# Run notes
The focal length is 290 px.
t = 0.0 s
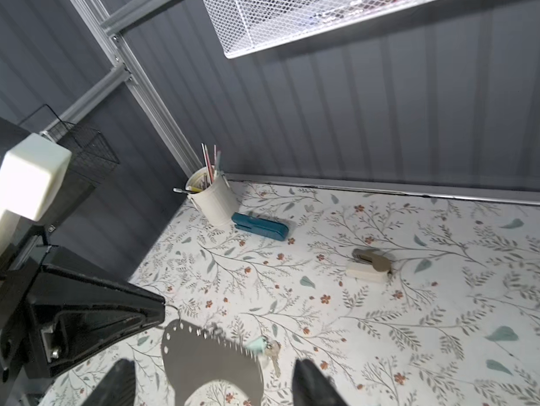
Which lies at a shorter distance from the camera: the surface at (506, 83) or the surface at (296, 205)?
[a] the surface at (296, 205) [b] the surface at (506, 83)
b
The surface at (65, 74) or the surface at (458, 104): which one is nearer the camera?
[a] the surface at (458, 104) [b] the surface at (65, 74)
a
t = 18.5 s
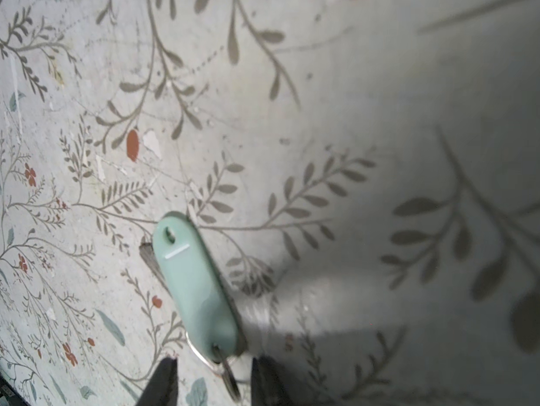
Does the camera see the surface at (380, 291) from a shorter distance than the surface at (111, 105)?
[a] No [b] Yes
b
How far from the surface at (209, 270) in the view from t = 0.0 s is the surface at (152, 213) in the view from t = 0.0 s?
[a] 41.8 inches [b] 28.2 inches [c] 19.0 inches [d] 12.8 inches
d
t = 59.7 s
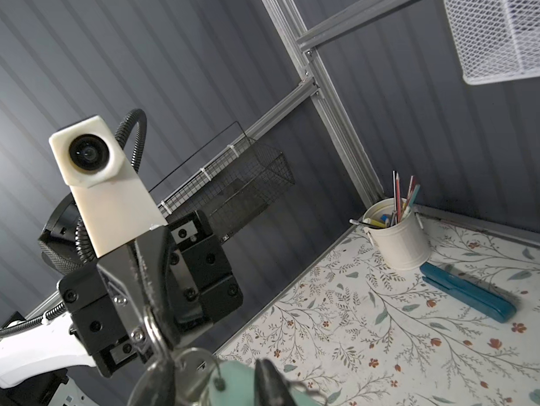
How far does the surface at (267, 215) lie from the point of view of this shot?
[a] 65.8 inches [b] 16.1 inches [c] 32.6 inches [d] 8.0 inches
c
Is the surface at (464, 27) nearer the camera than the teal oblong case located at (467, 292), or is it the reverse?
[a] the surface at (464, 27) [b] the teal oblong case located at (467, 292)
a
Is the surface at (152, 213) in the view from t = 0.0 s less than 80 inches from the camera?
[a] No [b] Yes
b
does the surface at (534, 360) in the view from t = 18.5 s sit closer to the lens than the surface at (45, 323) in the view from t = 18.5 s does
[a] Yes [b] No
a
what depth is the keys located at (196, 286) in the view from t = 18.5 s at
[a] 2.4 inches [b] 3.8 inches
b
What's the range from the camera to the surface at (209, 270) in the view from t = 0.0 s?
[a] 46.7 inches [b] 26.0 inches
b
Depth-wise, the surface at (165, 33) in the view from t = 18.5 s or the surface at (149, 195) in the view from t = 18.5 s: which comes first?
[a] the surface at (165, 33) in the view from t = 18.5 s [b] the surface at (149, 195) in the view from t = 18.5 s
a
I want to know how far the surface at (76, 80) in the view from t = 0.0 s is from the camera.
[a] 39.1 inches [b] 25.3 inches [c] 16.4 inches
b
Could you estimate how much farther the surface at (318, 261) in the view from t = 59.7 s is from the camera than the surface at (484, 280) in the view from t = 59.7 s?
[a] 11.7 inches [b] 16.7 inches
a
